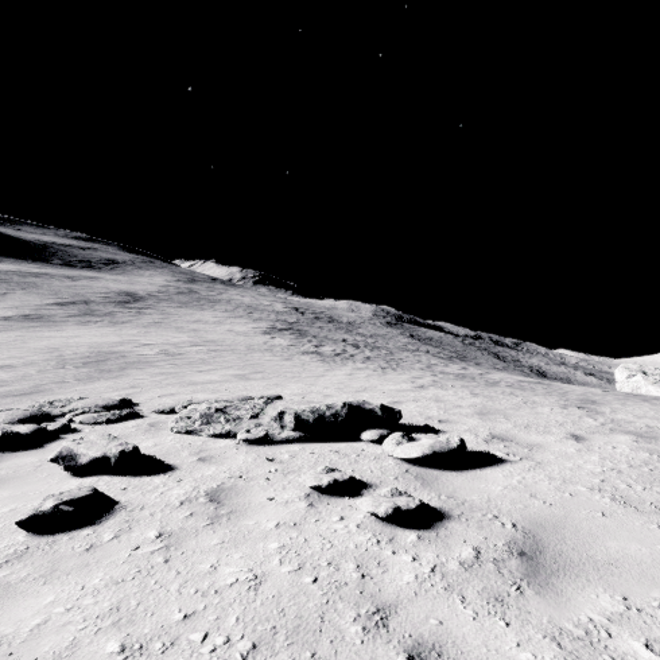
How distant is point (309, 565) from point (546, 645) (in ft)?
4.88

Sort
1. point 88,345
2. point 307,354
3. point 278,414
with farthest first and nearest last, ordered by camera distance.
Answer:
point 307,354 → point 88,345 → point 278,414

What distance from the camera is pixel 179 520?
3.69 meters

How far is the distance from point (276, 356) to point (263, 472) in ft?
65.7

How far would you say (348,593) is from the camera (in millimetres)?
2542

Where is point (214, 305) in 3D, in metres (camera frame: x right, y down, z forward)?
(-16.17, -3.11, 60.82)

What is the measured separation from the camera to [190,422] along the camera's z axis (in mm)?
7037

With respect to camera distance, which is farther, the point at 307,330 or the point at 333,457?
the point at 307,330

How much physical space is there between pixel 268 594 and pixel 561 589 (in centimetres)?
180

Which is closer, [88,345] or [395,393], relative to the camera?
[395,393]

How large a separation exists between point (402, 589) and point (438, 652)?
548 millimetres

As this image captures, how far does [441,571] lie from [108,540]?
264 centimetres

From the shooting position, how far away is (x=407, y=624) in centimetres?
225

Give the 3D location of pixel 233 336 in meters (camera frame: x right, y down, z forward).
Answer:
(-7.91, 0.71, 35.35)

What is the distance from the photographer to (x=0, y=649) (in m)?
2.20

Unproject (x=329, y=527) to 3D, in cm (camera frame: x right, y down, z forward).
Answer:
(-1, 166, 346)

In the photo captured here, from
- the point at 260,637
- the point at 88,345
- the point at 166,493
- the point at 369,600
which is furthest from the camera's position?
the point at 88,345

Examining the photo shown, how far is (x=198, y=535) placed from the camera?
3.38 metres

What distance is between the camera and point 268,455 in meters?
5.65

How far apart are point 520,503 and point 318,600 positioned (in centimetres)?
229

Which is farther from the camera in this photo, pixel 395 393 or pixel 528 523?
pixel 395 393

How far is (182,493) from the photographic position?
432 cm

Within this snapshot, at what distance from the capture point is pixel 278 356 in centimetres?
2489
